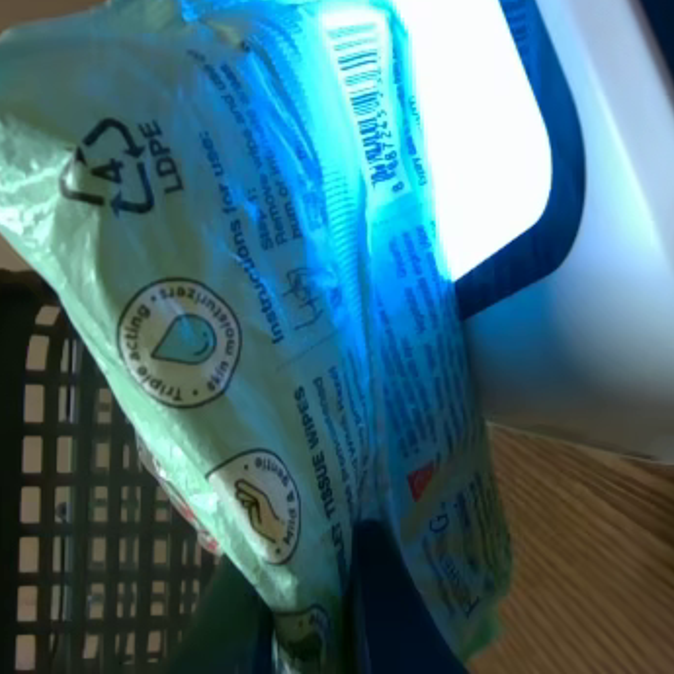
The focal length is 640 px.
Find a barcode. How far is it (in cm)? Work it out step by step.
Pixel: (358, 42)
Edges: (355, 26), (378, 187)
Size in pixels = √((378 − 355)² + (187 − 26)²) = 163 px
Physical size ≈ 2.3 cm
Depth = focal length × physical size ÷ size in pixels = 640 × 2.3 ÷ 163 = 9.0 cm
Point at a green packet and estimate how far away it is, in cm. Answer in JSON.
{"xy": [184, 145], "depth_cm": 6.9}
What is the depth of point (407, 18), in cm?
9.1
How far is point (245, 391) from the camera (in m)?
0.069
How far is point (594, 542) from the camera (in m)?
0.168
